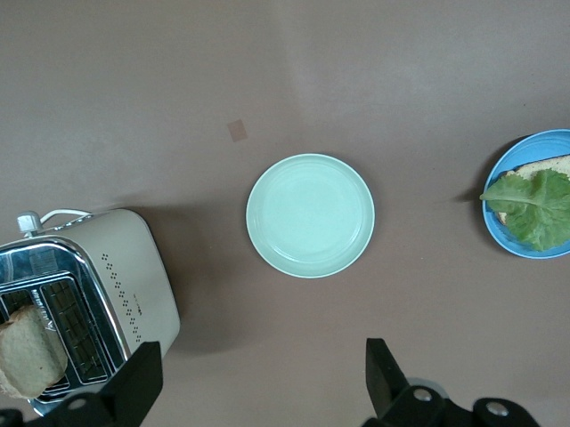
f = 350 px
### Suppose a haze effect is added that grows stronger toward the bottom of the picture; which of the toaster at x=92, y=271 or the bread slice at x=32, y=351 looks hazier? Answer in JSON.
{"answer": "the bread slice"}

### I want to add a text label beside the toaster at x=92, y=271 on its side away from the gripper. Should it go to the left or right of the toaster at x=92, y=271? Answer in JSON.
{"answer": "left"}

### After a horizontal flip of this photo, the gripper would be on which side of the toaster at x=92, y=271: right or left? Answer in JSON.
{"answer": "left"}

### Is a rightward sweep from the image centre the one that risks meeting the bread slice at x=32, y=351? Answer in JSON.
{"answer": "no"}

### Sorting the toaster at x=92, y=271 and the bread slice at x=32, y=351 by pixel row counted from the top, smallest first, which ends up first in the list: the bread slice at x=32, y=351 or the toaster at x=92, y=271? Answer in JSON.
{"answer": "the toaster"}

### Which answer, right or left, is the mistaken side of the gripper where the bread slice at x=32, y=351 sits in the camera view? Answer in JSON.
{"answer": "right"}

